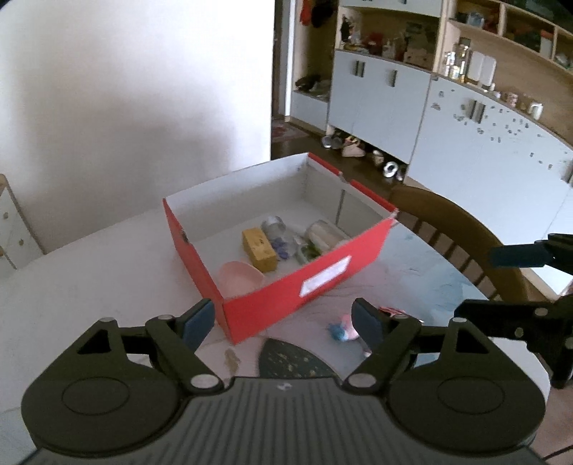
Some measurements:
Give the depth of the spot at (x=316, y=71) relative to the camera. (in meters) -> 2.715 metres or so.
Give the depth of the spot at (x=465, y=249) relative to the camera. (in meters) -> 0.523 metres or so.
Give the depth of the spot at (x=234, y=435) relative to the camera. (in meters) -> 0.040 metres or so.
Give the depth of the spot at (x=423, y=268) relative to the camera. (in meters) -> 0.434 metres or so.
